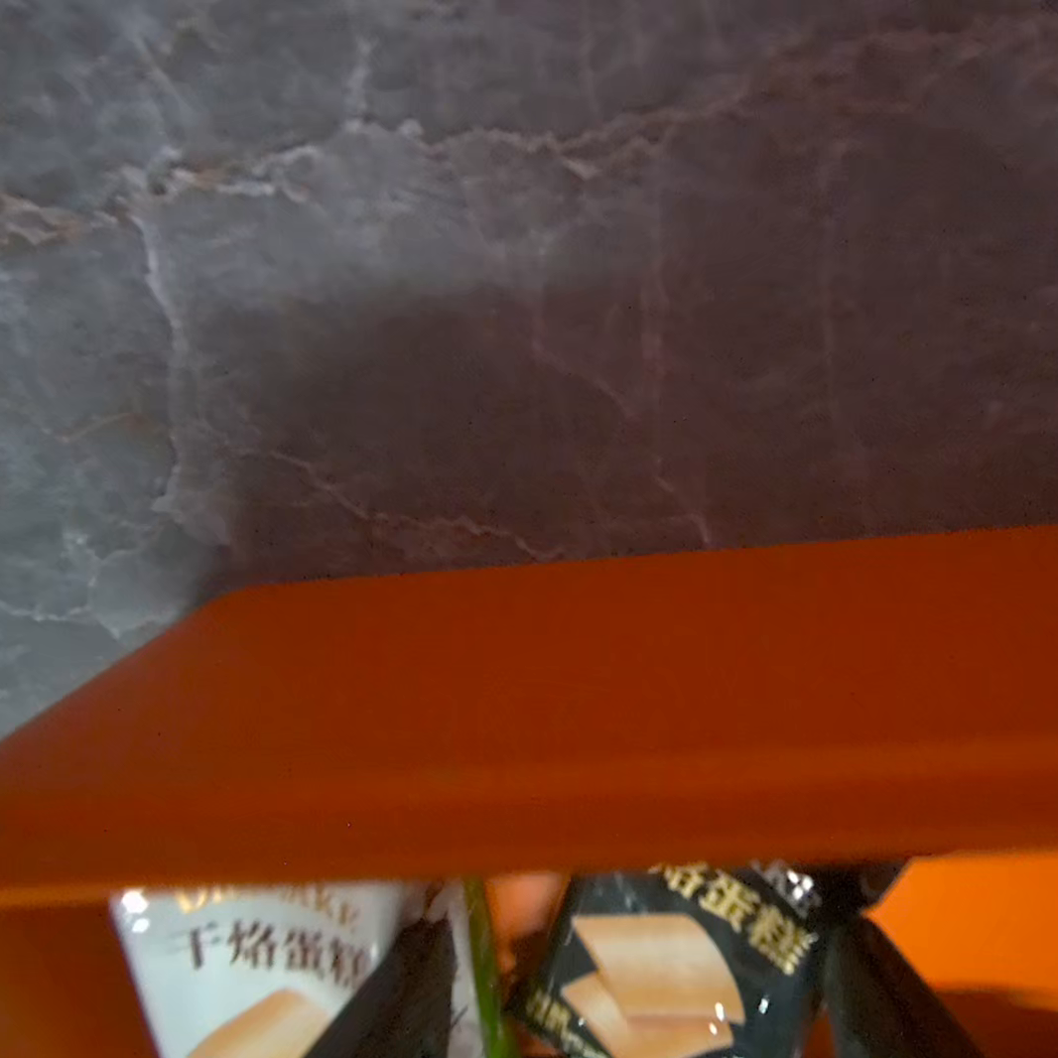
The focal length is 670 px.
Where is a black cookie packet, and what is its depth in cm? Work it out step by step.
Location: (672, 990)
Edges: (560, 908), (807, 1030)
Size in pixels = √((807 - 560)² + (1030 - 908)²) = 275 px
Actual size ≈ 4.6 cm
Depth = focal length · actual size / size in pixels = 670 · 4.6 / 275 = 11.2 cm
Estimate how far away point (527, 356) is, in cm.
9.8
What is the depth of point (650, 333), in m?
0.10
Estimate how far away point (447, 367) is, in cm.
9.9
